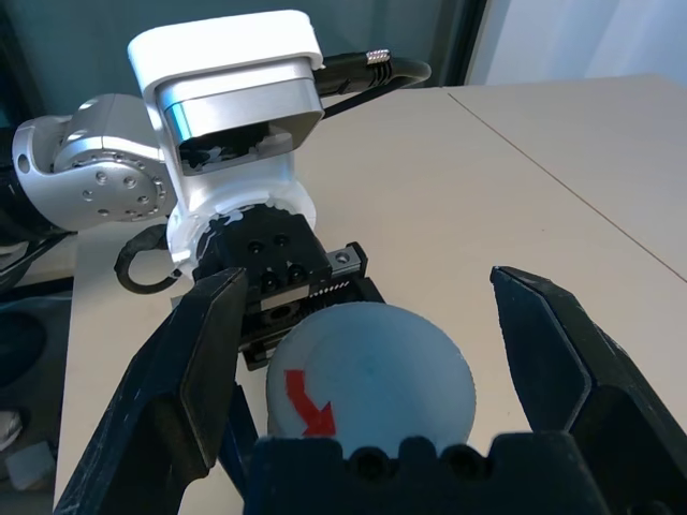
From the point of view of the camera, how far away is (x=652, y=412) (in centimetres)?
7.1

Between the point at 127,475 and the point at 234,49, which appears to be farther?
the point at 234,49

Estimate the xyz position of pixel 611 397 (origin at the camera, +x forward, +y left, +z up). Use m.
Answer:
(0.076, -0.050, -0.025)

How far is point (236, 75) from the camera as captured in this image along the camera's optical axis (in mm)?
133

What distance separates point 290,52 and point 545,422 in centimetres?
12.6

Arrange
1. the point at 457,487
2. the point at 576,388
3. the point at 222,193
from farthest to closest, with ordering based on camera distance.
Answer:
the point at 222,193 > the point at 576,388 > the point at 457,487

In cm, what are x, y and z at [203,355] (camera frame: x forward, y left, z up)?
(8.7, 2.7, -2.0)

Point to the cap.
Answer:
(370, 376)

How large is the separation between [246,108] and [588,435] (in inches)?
4.94

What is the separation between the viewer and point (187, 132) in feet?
0.43

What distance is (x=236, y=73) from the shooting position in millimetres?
133

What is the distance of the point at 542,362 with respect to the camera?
0.09 m

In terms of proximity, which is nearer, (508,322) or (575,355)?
(575,355)

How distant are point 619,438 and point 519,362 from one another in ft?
0.10

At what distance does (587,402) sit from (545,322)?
21mm

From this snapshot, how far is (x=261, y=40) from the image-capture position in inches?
5.17

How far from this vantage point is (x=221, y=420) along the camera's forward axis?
0.310 ft

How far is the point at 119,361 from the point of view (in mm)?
326
